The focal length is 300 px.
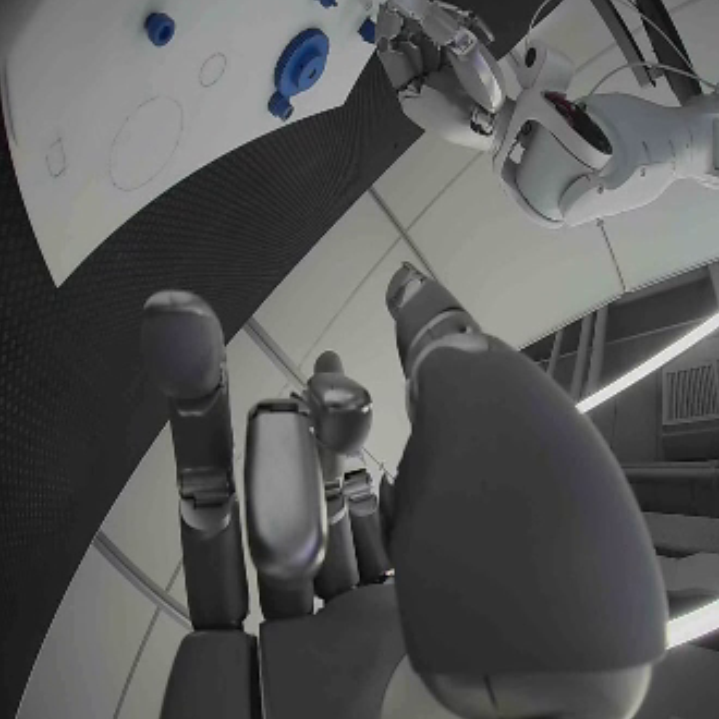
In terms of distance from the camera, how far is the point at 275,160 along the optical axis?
37.9 centimetres

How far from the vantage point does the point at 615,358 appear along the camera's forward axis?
10.016ft

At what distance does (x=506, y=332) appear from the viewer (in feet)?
5.670

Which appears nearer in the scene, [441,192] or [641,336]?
[441,192]

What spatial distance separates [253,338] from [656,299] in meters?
5.042

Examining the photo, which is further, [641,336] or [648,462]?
[641,336]

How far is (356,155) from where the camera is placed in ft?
2.263

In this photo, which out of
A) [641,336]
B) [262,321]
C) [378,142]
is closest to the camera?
[378,142]

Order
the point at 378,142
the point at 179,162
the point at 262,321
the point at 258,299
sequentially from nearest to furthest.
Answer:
the point at 179,162 < the point at 378,142 < the point at 258,299 < the point at 262,321

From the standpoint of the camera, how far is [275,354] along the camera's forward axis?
4.768 ft

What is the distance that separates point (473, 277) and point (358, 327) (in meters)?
0.779

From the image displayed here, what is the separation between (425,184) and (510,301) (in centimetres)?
76.4

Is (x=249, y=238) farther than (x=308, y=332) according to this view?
No

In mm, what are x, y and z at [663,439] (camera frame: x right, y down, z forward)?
(2739, 478, 1697)

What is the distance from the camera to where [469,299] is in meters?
1.778

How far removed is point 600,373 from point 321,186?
3.736 meters

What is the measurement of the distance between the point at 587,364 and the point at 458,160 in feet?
9.388

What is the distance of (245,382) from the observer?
4.496 ft

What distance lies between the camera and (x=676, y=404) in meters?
1.635

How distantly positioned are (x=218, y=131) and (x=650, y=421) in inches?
135.51

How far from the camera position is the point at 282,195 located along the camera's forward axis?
1.638 ft

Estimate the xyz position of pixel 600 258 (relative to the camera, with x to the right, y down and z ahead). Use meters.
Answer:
(1.284, -0.504, 1.247)

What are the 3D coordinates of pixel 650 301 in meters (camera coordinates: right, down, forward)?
(4.198, -0.890, 2.971)
